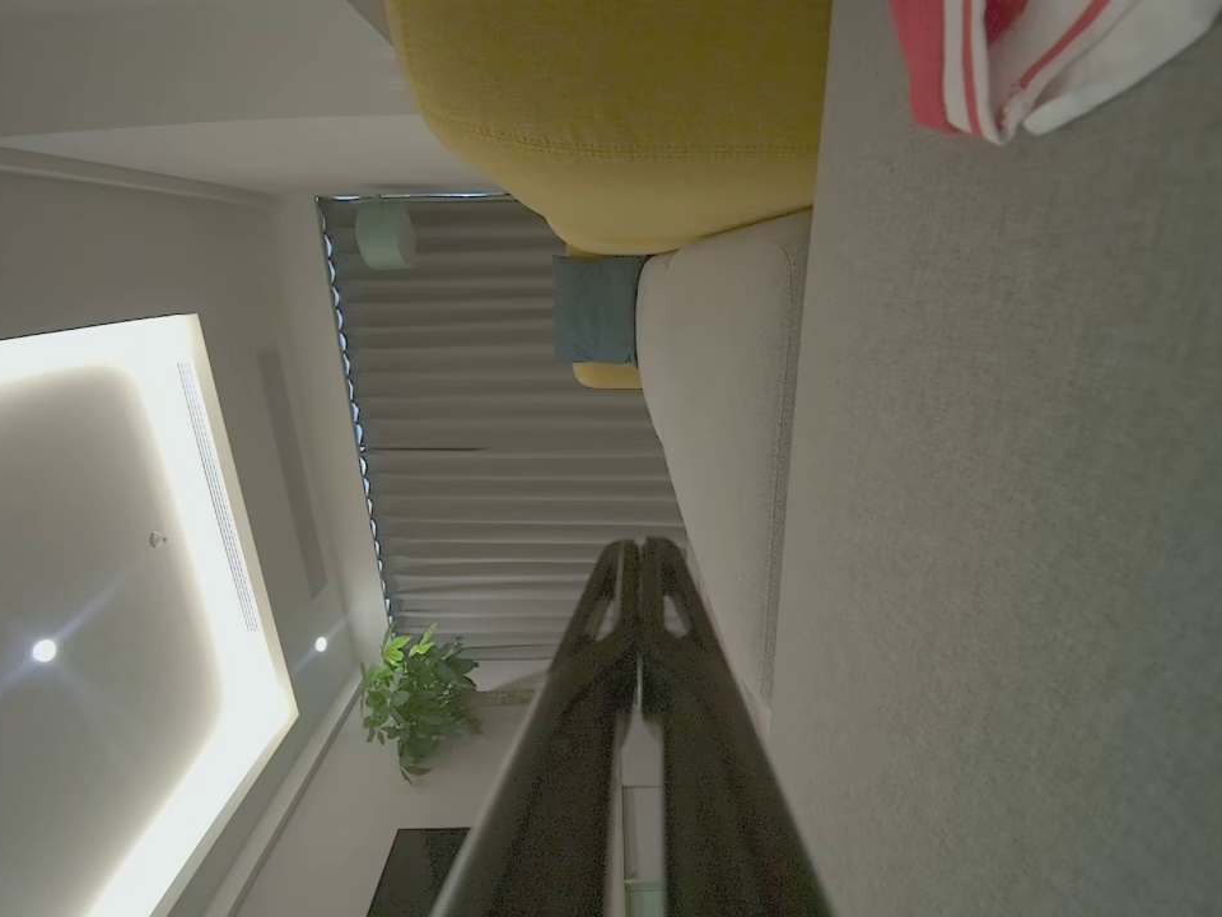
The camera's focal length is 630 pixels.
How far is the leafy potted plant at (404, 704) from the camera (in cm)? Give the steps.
Physical span ≈ 71.4 cm
Edge pixels: (367, 734), (463, 657)
Span in pixels = √((463 - 367)² + (734 - 657)²) = 123 px
Distance from the camera = focal length × physical span / span in pixels = 630 × 71.4 / 123 = 365.7 cm
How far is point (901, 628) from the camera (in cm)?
24.3
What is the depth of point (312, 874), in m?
2.903
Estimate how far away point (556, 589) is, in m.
4.259
